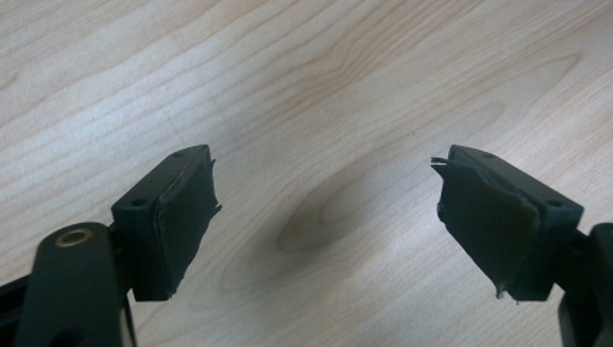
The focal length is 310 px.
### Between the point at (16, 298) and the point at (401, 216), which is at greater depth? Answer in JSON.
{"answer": "point at (401, 216)"}

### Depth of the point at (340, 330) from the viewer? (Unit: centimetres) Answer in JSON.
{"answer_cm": 13.4}

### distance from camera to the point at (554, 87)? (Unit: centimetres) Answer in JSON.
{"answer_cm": 15.2}

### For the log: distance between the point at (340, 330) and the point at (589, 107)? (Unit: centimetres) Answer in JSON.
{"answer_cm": 15.9}

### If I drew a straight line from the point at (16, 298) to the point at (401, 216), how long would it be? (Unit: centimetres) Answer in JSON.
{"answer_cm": 12.8}

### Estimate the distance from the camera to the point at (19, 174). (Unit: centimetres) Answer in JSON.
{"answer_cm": 13.5}

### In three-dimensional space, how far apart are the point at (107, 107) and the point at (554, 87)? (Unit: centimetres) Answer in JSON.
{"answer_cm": 21.1}

